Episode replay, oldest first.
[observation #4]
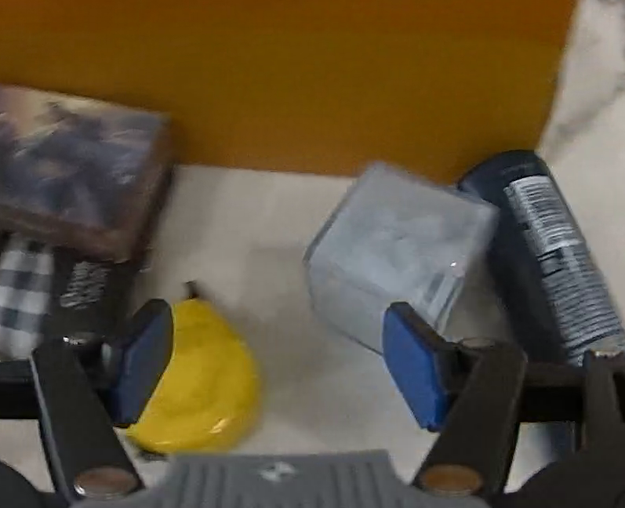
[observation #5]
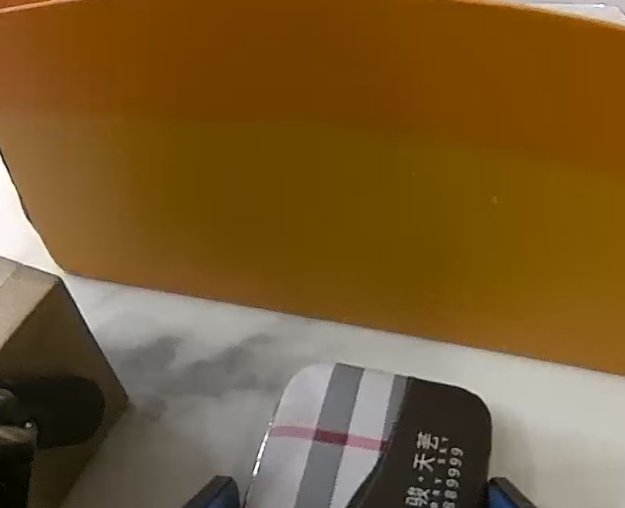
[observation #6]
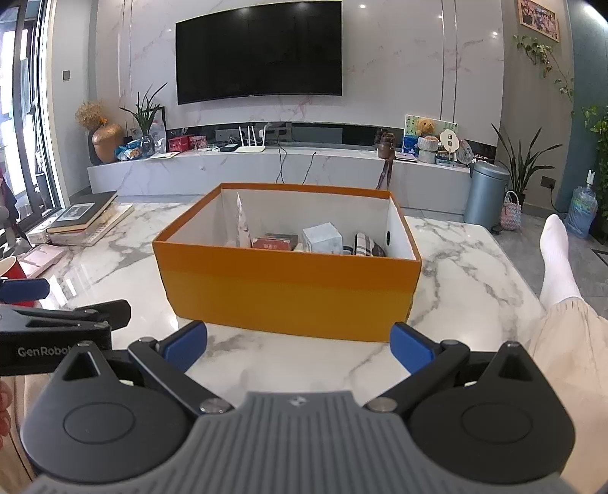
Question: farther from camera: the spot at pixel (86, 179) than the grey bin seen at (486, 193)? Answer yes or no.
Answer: yes

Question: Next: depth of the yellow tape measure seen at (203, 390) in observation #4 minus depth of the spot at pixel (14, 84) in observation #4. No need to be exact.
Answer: approximately -39 mm

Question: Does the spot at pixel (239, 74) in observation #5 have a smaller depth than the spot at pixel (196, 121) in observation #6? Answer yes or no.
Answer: yes

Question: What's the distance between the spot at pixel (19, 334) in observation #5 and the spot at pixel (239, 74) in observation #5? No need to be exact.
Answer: approximately 84 mm

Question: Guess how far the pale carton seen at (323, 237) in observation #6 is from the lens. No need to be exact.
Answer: approximately 385 mm

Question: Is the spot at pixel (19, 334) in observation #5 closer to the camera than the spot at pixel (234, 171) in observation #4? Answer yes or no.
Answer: yes

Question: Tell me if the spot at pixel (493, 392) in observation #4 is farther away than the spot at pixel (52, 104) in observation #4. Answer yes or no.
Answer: no

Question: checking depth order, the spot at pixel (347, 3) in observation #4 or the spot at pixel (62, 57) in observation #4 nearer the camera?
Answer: the spot at pixel (347, 3) in observation #4

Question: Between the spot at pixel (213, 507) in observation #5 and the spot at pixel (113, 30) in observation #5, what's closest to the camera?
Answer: the spot at pixel (213, 507) in observation #5

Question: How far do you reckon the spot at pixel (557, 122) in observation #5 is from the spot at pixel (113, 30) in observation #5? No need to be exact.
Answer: approximately 114 mm

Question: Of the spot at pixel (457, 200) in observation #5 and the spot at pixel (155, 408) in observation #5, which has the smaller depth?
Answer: the spot at pixel (457, 200) in observation #5

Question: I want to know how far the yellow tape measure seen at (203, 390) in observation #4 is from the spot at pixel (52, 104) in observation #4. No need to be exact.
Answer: approximately 129 mm

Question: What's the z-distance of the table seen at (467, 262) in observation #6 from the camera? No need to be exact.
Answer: approximately 474 mm

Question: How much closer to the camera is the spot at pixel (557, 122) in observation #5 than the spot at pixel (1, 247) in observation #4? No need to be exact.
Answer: 105 mm

